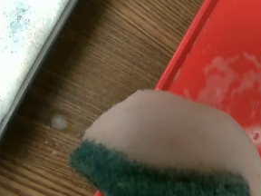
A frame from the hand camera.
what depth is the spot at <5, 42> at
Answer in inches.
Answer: Roughly 7.7 in
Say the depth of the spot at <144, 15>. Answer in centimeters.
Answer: Roughly 21.1 cm
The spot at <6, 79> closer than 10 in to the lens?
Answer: Yes
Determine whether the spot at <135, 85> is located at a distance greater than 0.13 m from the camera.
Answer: Yes
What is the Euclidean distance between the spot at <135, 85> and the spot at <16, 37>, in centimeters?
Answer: Roughly 8.3 cm
